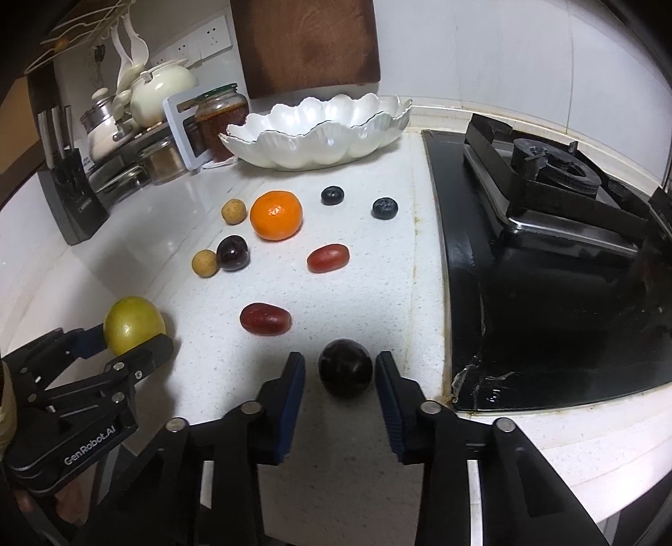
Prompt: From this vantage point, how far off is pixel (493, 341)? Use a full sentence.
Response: The distance between the lens and pixel (493, 341) is 12.1 cm.

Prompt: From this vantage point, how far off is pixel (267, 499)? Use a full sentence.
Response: The distance between the lens and pixel (267, 499) is 9.0 cm.

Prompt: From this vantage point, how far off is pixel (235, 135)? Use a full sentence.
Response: The distance between the lens and pixel (235, 135) is 33.6 cm.

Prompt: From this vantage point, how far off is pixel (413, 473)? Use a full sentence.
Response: The distance between the lens and pixel (413, 473) is 9.2 cm.

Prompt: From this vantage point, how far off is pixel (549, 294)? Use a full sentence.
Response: The distance between the lens and pixel (549, 294) is 13.4 cm.

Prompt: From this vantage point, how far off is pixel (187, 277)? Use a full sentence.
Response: The distance between the lens and pixel (187, 277) is 20.3 cm.

